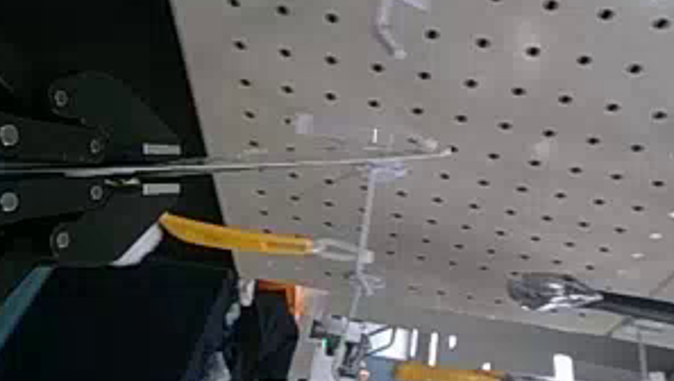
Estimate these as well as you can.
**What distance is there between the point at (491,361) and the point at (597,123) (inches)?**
151.0 in

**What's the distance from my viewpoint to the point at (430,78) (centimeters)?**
29.5 cm

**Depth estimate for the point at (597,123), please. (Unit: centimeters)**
29.3 cm

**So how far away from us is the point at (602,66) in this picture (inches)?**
10.3 in

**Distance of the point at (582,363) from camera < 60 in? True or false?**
False

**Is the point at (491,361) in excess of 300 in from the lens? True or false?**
False

